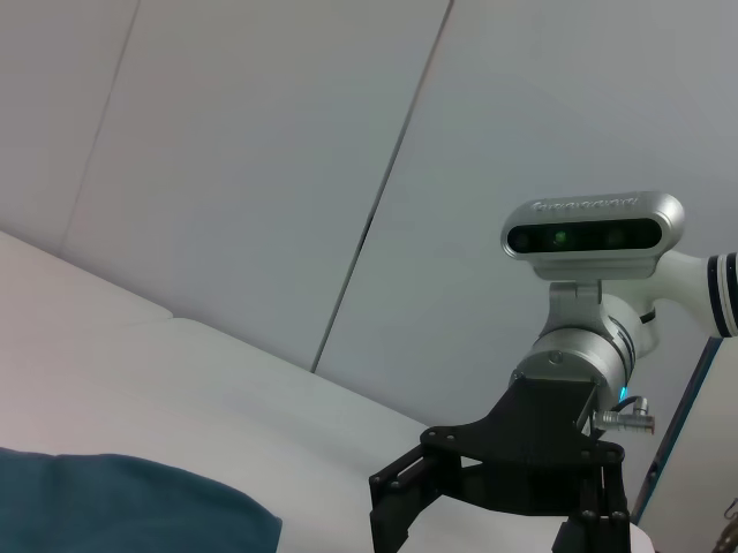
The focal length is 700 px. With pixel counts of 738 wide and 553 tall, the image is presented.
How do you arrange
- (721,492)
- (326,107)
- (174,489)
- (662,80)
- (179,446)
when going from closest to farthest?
(174,489) < (179,446) < (662,80) < (326,107) < (721,492)

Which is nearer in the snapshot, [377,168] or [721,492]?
[377,168]

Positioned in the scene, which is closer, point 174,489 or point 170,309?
point 174,489

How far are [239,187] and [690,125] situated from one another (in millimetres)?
522

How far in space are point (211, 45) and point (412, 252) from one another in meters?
0.371

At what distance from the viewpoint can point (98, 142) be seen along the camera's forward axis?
941mm

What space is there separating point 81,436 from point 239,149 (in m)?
0.482

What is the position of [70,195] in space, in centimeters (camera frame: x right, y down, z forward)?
(-39.1, -11.6, 95.5)

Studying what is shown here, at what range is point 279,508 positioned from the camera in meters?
0.505

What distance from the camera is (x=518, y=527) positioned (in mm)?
635

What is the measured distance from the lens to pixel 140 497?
17.25 inches

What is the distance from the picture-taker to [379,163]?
0.841 meters

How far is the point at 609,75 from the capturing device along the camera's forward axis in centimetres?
75.8

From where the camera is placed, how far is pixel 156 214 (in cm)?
92.7

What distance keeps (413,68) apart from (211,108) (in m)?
0.265

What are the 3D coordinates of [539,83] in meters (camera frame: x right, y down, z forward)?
(0.195, -0.218, 0.779)

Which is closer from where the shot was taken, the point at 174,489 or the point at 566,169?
the point at 174,489

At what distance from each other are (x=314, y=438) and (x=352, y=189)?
32.6 centimetres

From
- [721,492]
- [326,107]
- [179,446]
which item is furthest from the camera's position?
[721,492]

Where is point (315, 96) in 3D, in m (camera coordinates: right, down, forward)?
(-0.056, -0.227, 0.863)

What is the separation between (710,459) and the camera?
3.280 feet

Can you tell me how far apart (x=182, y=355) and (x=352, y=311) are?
8.33 inches

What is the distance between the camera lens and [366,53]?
84.3 centimetres
